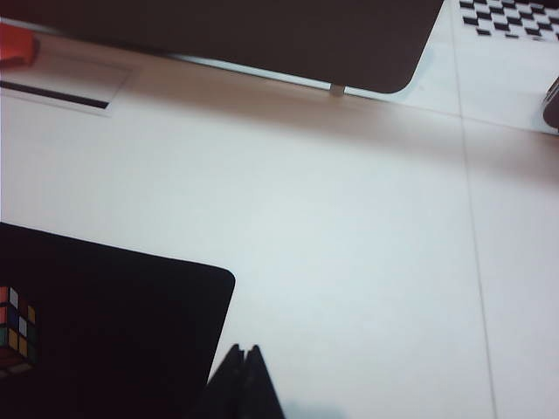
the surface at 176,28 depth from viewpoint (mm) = 585
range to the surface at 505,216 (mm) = 522
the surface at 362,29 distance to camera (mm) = 530
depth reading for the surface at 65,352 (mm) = 370
